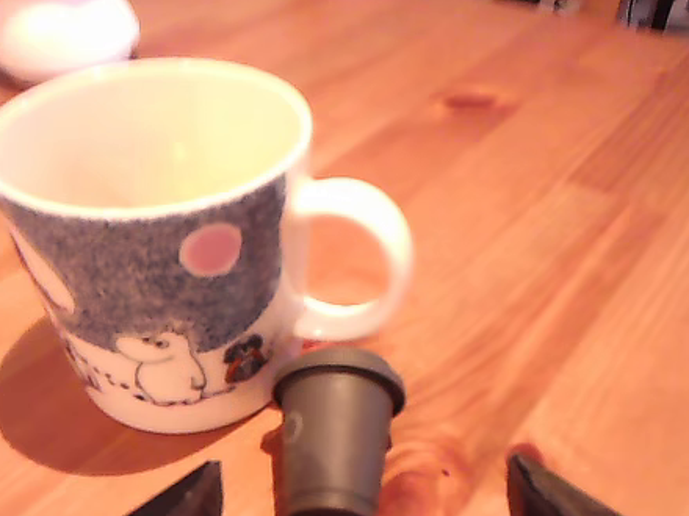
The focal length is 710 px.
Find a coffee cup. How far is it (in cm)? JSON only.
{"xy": [141, 238], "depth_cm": 15.2}
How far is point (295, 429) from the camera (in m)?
0.179
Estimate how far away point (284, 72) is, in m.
0.403
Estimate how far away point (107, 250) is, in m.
0.154
